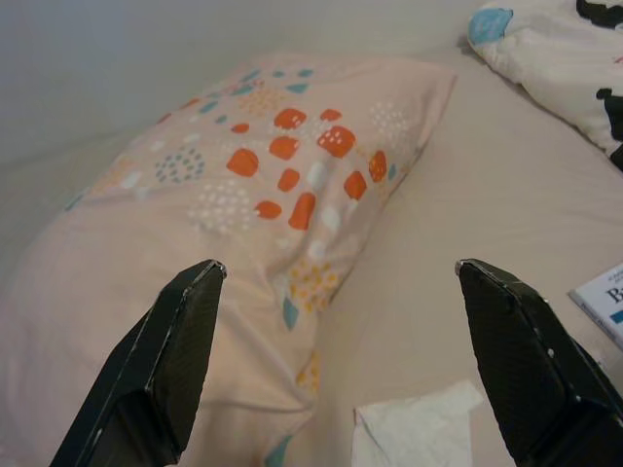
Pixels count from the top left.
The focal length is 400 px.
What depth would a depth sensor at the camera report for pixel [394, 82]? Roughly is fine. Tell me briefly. About 473 millimetres.
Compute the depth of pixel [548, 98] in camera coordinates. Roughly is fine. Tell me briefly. 608 millimetres.
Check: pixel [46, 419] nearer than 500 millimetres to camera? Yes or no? Yes.
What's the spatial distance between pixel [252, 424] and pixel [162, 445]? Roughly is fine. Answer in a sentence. My estimate is 215 millimetres.
